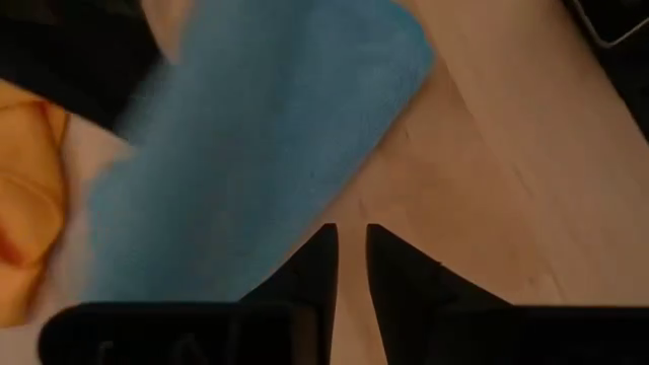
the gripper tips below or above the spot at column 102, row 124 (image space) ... below
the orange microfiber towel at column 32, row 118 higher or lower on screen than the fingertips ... higher
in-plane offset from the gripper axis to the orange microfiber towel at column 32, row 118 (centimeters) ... left by 20.5, then up by 2.4
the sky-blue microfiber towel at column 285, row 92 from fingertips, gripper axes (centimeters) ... left by 3.4, then up by 4.2, then forward by 9.2
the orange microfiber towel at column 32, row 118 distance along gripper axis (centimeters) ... 12.0
